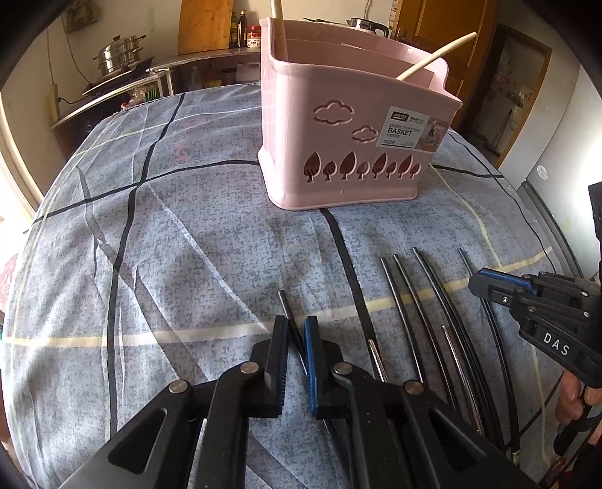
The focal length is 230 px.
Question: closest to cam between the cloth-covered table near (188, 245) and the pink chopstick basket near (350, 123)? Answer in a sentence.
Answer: It's the pink chopstick basket.

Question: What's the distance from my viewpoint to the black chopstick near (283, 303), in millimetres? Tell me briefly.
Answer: Roughly 132 mm from the viewpoint.

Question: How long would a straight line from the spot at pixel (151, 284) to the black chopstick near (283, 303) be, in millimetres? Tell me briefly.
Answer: Best guess: 87 mm.

